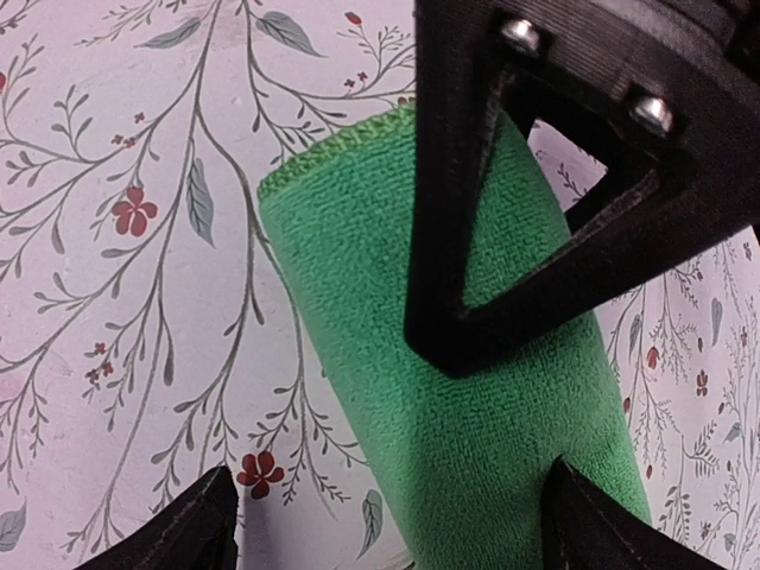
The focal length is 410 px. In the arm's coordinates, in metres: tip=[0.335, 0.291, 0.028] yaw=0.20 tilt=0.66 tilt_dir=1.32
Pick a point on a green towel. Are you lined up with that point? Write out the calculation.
Green towel: pixel (460, 451)
Going straight down, the gripper lands at: (380, 483)
Error right in the picture ≈ 0.014 m
Error up in the picture ≈ 0.012 m
Picture right, in the arm's axes = (cos(yaw), sin(yaw)) = (cos(0.20), sin(0.20)) = (0.980, 0.199)
Picture up, in the arm's axes = (-sin(yaw), cos(yaw)) = (-0.199, 0.980)
Move = error right × picture right + error up × picture up = 0.014 × (0.980, 0.199) + 0.012 × (-0.199, 0.980) = (0.011, 0.015) m
New position = tip + move = (0.335, 0.291) + (0.011, 0.015) = (0.346, 0.306) m
Length of the move = √(0.011² + 0.015²) = 0.019 m
Lined up (within 0.02 m)? 0.019 < 0.02, so yes
